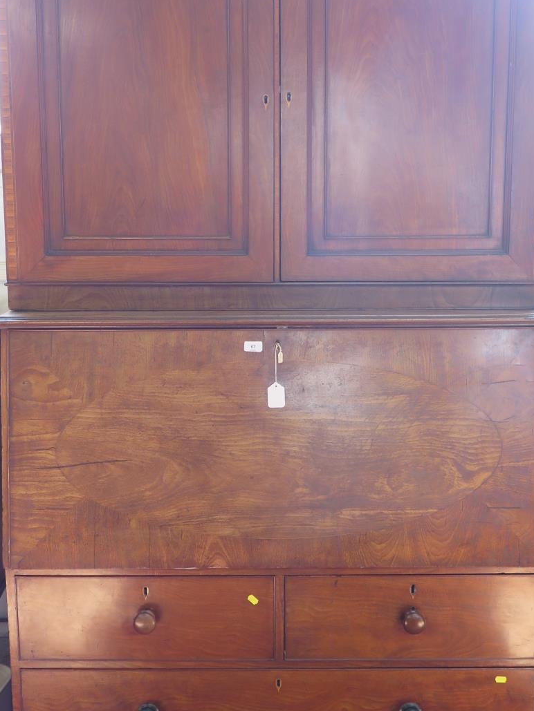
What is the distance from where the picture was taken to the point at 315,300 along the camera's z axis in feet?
6.18

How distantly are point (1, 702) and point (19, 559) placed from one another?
578mm

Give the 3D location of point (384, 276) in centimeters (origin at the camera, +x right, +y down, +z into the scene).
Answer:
(28, -19, 186)

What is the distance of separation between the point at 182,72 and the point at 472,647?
157cm

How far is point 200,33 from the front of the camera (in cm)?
177

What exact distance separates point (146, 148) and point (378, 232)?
58cm

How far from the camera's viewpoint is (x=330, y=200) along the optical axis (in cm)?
183

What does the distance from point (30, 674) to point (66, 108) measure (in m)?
1.39

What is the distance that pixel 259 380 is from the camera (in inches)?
72.9

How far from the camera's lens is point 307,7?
175cm

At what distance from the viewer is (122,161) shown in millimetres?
1811

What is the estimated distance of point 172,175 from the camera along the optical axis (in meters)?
1.82

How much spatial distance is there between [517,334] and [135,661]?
1.25 metres

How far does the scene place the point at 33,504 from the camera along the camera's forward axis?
1.87 m

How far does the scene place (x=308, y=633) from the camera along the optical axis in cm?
194

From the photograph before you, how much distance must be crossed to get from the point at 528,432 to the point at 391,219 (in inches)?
24.2

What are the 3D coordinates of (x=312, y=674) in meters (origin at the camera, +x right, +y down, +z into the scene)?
(0.11, 0.80, 1.95)

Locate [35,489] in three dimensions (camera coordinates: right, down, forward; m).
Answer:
(-0.56, 0.32, 1.86)
